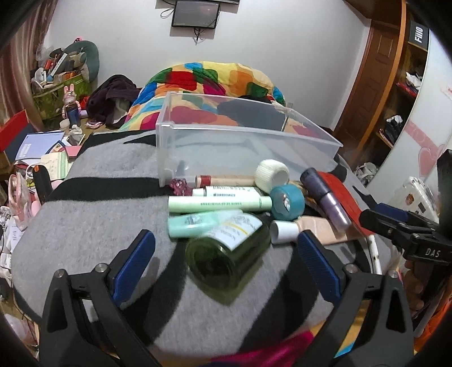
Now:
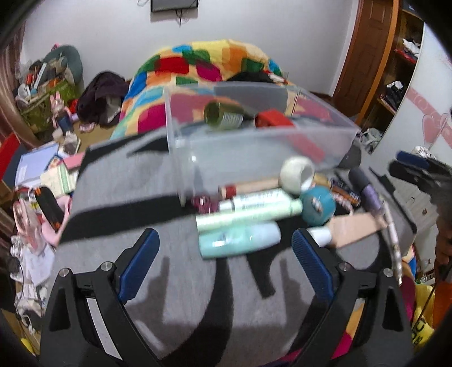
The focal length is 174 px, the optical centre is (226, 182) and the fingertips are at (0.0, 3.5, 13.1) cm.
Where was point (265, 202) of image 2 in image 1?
[236, 193]
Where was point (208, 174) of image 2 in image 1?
[188, 163]
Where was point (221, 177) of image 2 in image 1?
[201, 168]
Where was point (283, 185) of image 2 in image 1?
[257, 183]
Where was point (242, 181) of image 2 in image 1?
[219, 175]
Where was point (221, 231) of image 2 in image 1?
[189, 213]
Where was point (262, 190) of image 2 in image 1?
[236, 186]
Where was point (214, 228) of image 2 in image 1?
[183, 209]
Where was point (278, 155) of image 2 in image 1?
[258, 158]
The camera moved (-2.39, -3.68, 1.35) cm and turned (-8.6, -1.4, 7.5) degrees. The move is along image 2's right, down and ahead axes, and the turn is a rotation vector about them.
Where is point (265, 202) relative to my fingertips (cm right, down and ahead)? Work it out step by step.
Same point in image 1: (236, 193)
Lens distortion: small
With the camera's turn undone = (236, 193) rotated by (8.6, 1.4, -7.5) degrees = (240, 165)
Disparity in y = 165 - 202 = -37 px
Pixels from centre = 165 - 182 = -17 px
Depth = (focal length * move down - pixels from centre * move ahead) / disparity = (174 * (-3.68) - (-17) * 1.35) / (-37) = (-640.32 - (-22.95)) / (-37) = -617.37 / (-37) = 16.7 cm
Right of the camera = (x - centre x) * depth / focal length = (265 - 226) * 16.7 / 174 = 3.7 cm
Down from the camera = (y - centre y) * depth / focal length = (202 - 182) * 16.7 / 174 = 1.9 cm
From the fingertips = (right, down, depth) - fingertips = (3.7, 1.9, 16.7) - (0.0, 3.5, 13.1) = (3.7, -1.6, 3.6) cm
Would closing now pinch that exact spot? no
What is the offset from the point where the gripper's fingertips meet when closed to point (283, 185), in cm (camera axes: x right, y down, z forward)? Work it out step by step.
Same point in image 1: (257, 183)
Lens distortion: small
With the camera's turn undone = (257, 183) rotated by (8.6, 1.4, -7.5) degrees = (260, 152)
Disparity in y = 152 - 185 = -33 px
Pixels from centre = 152 - 182 = -30 px
Depth = (focal length * move down - pixels from centre * move ahead) / disparity = (174 * (-3.68) - (-30) * 1.35) / (-33) = (-640.32 - (-40.5)) / (-33) = -599.82 / (-33) = 18.2 cm
Right of the camera ~ 6.2 cm
Down from the camera ~ 0.3 cm
From the fingertips = (right, down, depth) - fingertips = (6.2, 0.3, 18.2) - (0.0, 3.5, 13.1) = (6.2, -3.2, 5.1) cm
Would closing now pinch that exact spot? no
